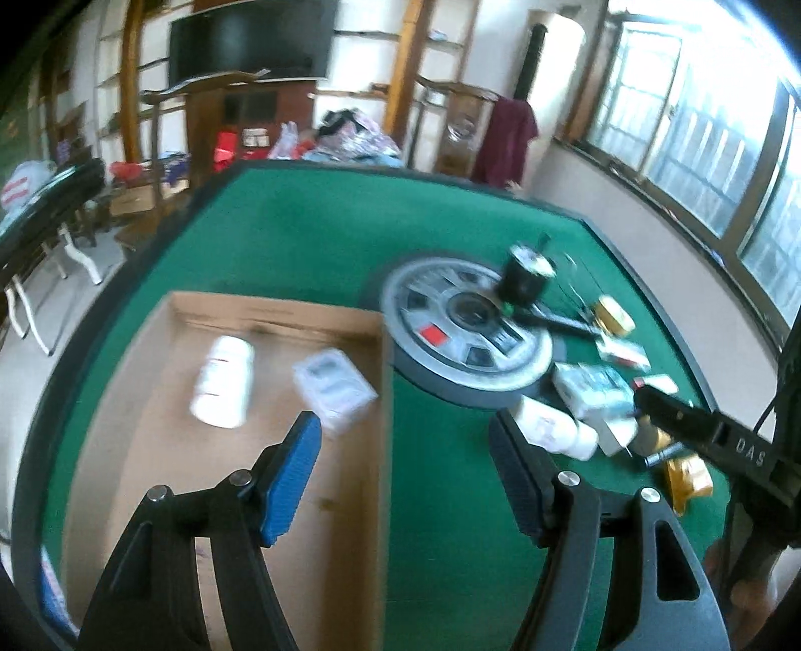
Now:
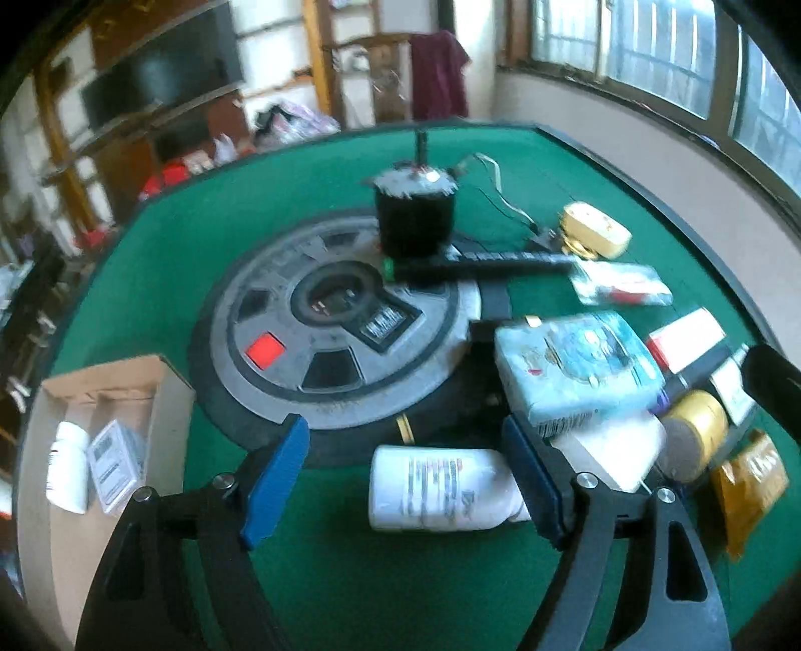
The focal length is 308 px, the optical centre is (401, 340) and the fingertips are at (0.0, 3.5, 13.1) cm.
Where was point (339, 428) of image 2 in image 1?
[487, 390]
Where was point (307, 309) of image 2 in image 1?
[455, 316]
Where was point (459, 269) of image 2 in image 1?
[542, 320]
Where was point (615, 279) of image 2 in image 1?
[619, 349]
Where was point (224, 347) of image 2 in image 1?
[398, 323]
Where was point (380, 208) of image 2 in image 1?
[507, 269]
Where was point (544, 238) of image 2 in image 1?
[587, 315]
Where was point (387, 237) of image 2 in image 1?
[506, 289]
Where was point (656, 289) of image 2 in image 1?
[642, 361]
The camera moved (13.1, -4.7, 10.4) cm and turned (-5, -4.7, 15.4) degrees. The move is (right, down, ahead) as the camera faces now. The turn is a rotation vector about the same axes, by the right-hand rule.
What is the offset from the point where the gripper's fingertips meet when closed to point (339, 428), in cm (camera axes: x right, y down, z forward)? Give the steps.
Match in image 1: (487, 390)
Lens distortion: small
With the camera's turn undone = (487, 390) rotated by (5, 4.7, -15.4) degrees = (521, 336)
Disparity in x = 521 − 339 = 182 px
Pixels from centre = 521 − 401 = 120 px
Depth = (focal length × move right − pixels from centre × move ahead) ÷ disparity = (308 × 13.1 − 120 × 10.4) ÷ 182 = (4034.8 − 1248) ÷ 182 = 2786.8 ÷ 182 = 15.3 cm
Right of the camera ≈ -3.2 cm
Down from the camera ≈ 4.6 cm
Offset = (right, down, depth) − fingertips = (-3.2, 4.6, 15.3) − (0.0, 3.5, 13.1) = (-3.2, 1.1, 2.2) cm
Between the fingers? no
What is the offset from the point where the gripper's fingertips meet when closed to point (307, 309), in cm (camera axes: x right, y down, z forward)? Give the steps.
Match in image 1: (455, 316)
Lens distortion: small
With the camera's turn undone = (455, 316) rotated by (5, 4.7, -15.4) degrees = (470, 271)
Disparity in x = 470 − 307 = 163 px
Pixels from centre = 470 − 401 = 69 px
Depth = (focal length × move right − pixels from centre × move ahead) ÷ disparity = (308 × 13.1 − 69 × 10.4) ÷ 163 = (4034.8 − 717.6) ÷ 163 = 3317.2 ÷ 163 = 20.4 cm
Right of the camera ≈ -6.4 cm
Down from the camera ≈ -2.1 cm
Offset = (right, down, depth) − fingertips = (-6.4, -2.1, 20.4) − (0.0, 3.5, 13.1) = (-6.4, -5.6, 7.3) cm
Between the fingers? no
